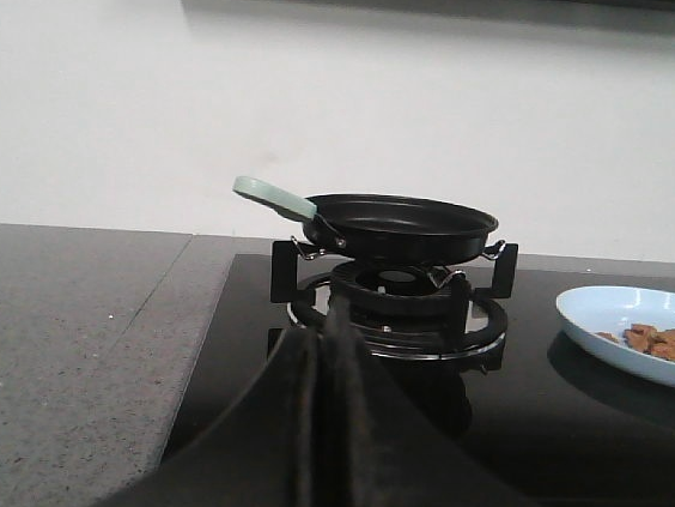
- the point at (249, 255) observed depth (centimetres): 65.2
- the point at (549, 91) distance from lens (centimetres): 71.8
- far object the point at (229, 85) vs the point at (587, 344): point at (229, 85)
- further back: the point at (299, 183) or the point at (455, 284): point at (299, 183)
- the point at (250, 120) z distance from camera (centimetres): 70.5
